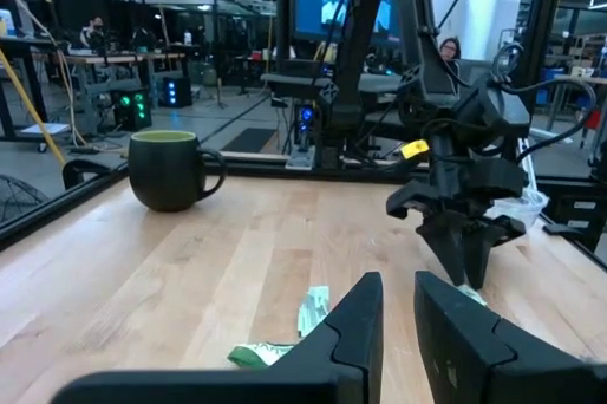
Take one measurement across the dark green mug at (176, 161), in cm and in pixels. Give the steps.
Physical size ~ 11.8 cm
Opposite edges: (176, 131), (176, 210)
Apparent size = 210 - 131 = 79 px
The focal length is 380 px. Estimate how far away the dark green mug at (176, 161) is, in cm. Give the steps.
Distance = focal length * physical size / apparent size = 380 * 11.8 / 79 = 56.8 cm
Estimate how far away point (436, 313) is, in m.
0.08
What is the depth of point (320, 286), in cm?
41.3
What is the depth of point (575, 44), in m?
4.26
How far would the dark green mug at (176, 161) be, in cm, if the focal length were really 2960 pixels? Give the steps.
Distance = focal length * physical size / apparent size = 2960 * 11.8 / 79 = 442.1 cm
